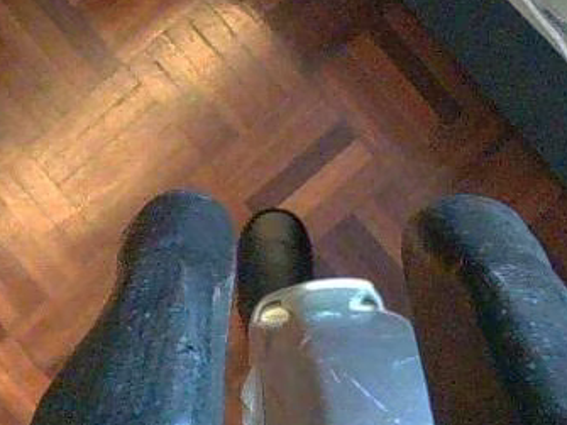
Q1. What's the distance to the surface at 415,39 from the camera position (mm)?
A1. Approximately 675 mm.

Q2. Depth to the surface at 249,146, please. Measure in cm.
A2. It's 66.5 cm away.

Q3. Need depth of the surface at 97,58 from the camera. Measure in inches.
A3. Roughly 26.1 in.

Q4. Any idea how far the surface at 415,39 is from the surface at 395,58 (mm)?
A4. It's about 28 mm.

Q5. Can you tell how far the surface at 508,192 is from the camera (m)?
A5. Somewhere near 0.677 m.

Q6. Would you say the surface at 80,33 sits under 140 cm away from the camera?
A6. yep

